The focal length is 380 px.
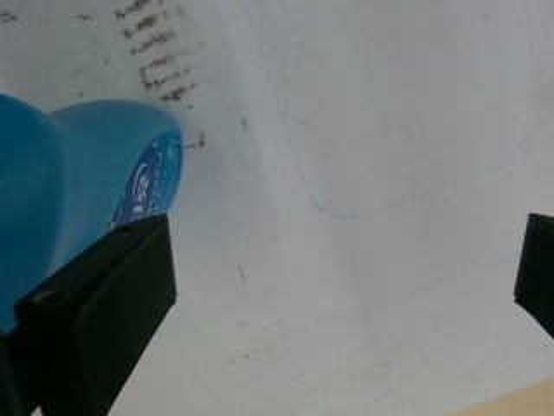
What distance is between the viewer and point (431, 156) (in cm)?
25.8

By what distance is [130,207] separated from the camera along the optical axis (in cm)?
17.3

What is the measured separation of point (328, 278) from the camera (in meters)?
0.279

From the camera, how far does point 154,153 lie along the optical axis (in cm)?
19.6

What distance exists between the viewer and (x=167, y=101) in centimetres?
25.0

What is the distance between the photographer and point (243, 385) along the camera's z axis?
0.299 meters

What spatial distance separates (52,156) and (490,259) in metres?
0.286

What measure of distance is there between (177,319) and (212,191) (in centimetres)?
10.1

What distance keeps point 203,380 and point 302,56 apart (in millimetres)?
249

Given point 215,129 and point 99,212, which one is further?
point 215,129

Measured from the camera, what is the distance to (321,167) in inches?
10.23

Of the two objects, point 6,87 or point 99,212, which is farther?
point 6,87

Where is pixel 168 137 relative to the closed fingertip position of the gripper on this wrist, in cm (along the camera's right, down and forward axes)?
(-8.0, -4.6, 10.8)

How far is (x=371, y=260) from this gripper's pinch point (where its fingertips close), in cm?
17.6

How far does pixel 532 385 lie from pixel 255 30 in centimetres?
35.9

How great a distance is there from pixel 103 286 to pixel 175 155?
179mm

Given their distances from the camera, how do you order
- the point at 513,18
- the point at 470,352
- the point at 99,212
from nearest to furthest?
1. the point at 99,212
2. the point at 513,18
3. the point at 470,352

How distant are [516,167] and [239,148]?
200 mm

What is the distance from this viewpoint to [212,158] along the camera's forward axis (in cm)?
25.8

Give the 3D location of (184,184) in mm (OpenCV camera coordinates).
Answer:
(-62, -16, 263)

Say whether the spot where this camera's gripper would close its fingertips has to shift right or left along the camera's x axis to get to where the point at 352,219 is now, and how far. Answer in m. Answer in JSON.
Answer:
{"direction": "right", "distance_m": 0.036}

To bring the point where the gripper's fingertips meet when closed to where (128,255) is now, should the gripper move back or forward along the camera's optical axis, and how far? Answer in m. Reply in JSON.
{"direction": "back", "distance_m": 0.032}

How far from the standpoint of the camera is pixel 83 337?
0.208ft

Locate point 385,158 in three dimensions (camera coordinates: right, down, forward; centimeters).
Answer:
(7.6, -3.5, 25.8)

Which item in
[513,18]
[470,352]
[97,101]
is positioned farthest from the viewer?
[470,352]

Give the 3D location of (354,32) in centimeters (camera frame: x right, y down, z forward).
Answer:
(5.0, -11.4, 24.0)

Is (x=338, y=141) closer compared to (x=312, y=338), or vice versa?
(x=338, y=141)
